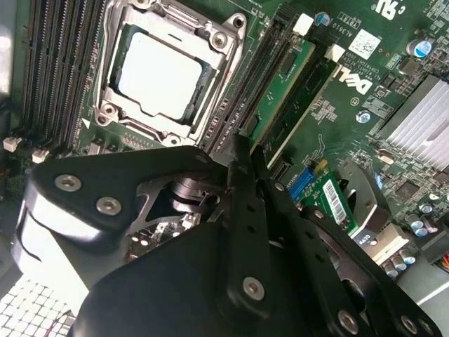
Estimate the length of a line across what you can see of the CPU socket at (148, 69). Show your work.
True span ≈ 7.8 cm
Edge pixels: (101, 62), (229, 82)
Span in pixels = √((229 - 101)² + (82 - 62)²) = 130 px
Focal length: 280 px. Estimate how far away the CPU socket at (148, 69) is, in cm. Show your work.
Distance from the camera = focal length × true span / span in pixels = 280 × 7.8 / 130 = 16.8 cm
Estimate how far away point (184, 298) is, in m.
0.063
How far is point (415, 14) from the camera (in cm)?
14.2
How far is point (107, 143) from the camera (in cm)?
19.9
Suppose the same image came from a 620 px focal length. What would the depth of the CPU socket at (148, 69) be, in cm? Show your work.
Distance from the camera = focal length × true span / span in pixels = 620 × 7.8 / 130 = 37.2 cm
